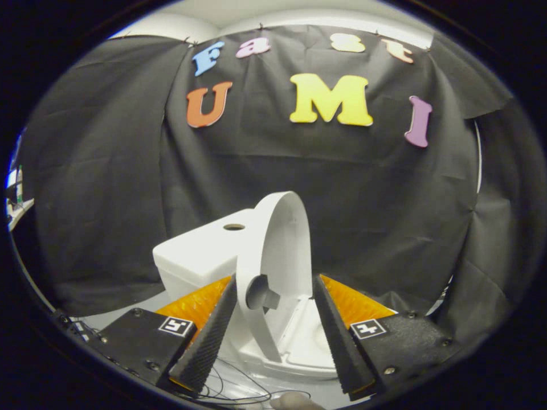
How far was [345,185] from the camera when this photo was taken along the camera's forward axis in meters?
0.879

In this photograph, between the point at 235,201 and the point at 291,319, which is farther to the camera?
the point at 235,201

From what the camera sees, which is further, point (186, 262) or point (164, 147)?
point (164, 147)

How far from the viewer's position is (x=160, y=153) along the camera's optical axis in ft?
3.267

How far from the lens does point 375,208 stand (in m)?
0.864

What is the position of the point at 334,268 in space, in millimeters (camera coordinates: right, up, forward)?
(383, -460, 1049)

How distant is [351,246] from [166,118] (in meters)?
1.501

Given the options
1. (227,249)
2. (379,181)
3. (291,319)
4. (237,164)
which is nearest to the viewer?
(227,249)

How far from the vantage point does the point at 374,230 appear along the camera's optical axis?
0.901 metres

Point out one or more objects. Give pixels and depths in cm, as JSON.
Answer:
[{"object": "white tank", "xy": [199, 253], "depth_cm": 24.7}]

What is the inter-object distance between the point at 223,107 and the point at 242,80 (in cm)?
23.6

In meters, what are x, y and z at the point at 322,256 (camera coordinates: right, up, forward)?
(0.295, -0.357, 1.041)

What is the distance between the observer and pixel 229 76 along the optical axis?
2.696 ft

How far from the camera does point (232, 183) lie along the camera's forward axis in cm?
102.9

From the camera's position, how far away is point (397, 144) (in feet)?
2.311

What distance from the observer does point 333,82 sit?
681 millimetres

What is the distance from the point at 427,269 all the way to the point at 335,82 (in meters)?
1.293

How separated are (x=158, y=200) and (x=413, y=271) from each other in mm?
1725
